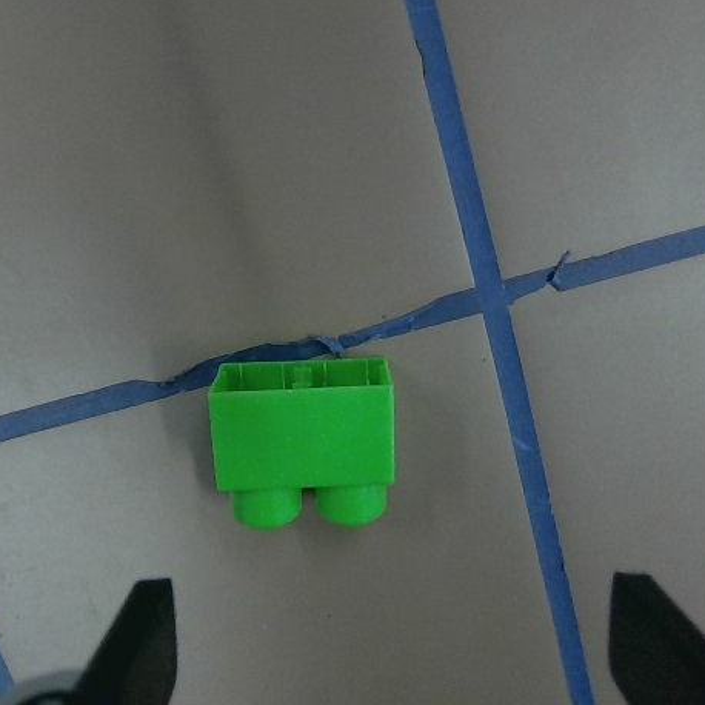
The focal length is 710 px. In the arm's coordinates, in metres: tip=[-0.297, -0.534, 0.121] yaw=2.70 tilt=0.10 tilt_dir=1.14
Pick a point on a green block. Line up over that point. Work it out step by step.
Green block: at (300, 444)
Where the gripper would land: (371, 457)
Offset right in the image ≈ -0.024 m
Offset up in the image ≈ 0.005 m
Image right, in the arm's axes = (cos(yaw), sin(yaw)) = (cos(2.70), sin(2.70)) = (-0.904, 0.427)
Image up, in the arm's axes = (-sin(yaw), cos(yaw)) = (-0.427, -0.904)
Move = offset right × image right + offset up × image up = -0.024 × (-0.904, 0.427) + 0.005 × (-0.427, -0.904) = (0.020, -0.015) m
Goal = tip + move = (-0.297, -0.534) + (0.020, -0.015) = (-0.277, -0.549) m
Length of the move = √(0.020² + (-0.015)²) = 0.025 m
Lined up before moving (within 0.02 m)? 0.025 ≥ 0.02, so no
